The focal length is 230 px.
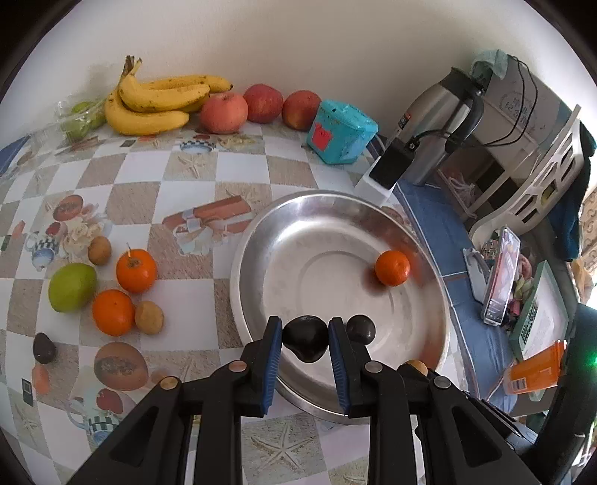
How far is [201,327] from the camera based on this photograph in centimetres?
16.6

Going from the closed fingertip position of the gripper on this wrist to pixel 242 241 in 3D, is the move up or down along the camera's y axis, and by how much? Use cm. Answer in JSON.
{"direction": "up", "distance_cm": 5.2}

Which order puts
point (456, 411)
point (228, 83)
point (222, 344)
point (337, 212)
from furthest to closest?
point (228, 83)
point (337, 212)
point (222, 344)
point (456, 411)

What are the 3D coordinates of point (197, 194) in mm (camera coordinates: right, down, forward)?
(-114, -74, 226)

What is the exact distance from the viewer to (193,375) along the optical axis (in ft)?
0.48

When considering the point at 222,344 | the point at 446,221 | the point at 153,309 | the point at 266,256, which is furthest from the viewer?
the point at 446,221

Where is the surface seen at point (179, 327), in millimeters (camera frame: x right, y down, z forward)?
(-98, 51, 160)

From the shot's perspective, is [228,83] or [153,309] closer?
[153,309]

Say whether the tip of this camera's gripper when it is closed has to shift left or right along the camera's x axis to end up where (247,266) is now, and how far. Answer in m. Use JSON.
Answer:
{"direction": "left", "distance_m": 0.044}

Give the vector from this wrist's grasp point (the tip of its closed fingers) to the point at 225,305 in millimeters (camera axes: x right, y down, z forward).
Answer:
(-64, 1, 52)

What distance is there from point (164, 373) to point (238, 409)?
0.12m

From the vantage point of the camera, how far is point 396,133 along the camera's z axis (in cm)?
38.1

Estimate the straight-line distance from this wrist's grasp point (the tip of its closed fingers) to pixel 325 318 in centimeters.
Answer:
8.1

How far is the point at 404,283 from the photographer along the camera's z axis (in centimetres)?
25.9

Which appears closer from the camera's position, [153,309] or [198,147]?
[153,309]

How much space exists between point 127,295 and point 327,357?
0.599ft

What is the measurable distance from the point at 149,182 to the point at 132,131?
0.13 m

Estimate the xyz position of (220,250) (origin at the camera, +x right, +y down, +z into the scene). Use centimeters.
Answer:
(-7.6, -1.1, 20.5)

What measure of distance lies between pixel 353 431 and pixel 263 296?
0.15 meters

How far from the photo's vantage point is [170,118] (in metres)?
0.24

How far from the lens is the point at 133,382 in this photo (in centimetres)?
12.2

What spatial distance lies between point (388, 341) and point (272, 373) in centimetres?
17.2

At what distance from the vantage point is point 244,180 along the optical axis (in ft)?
0.84

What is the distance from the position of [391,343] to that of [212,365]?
0.17 m

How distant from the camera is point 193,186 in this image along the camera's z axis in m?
0.23

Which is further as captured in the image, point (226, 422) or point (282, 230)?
point (282, 230)

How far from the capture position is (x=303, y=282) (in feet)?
0.71
